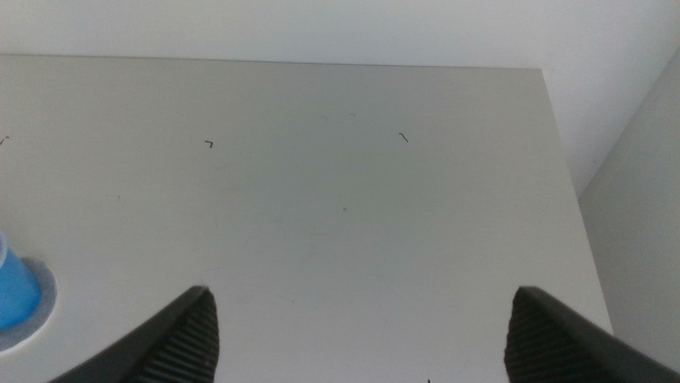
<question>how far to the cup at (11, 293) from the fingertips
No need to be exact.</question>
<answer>Estimated at 38 centimetres.</answer>
